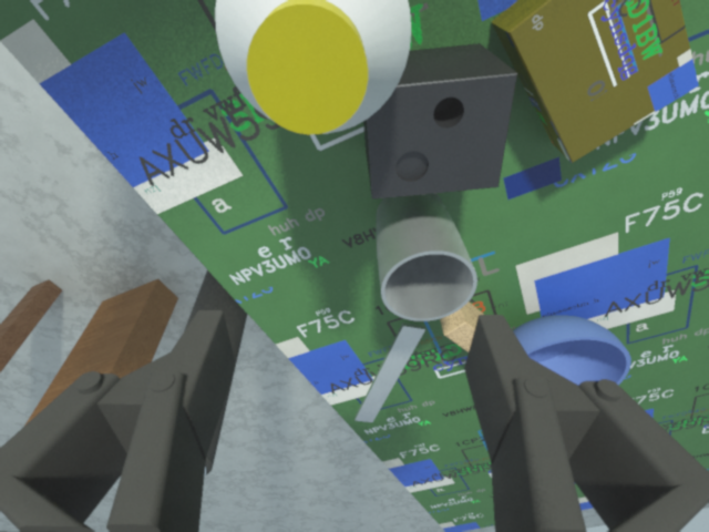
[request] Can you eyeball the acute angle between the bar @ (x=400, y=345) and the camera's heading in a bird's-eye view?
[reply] 18°.
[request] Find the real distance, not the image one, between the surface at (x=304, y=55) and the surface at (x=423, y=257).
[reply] 21 centimeters.
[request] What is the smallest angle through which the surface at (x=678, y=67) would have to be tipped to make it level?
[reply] 0°.
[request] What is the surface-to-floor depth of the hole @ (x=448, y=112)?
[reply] 2 centimeters.
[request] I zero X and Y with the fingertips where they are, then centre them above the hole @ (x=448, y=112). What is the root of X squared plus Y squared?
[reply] 5 centimeters.
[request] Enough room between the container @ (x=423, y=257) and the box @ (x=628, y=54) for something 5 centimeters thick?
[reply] Yep.
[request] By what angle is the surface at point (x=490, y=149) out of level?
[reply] 0°.
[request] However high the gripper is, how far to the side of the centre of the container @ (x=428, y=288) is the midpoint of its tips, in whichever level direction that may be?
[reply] 9 centimeters.
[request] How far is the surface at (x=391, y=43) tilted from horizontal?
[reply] 56°.
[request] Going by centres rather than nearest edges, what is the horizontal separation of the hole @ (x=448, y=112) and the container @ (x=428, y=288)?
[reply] 9 centimeters.
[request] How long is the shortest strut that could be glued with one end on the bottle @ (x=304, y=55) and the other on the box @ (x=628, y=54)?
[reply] 6 centimeters.
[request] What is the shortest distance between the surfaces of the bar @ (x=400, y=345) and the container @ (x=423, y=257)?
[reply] 9 centimeters.
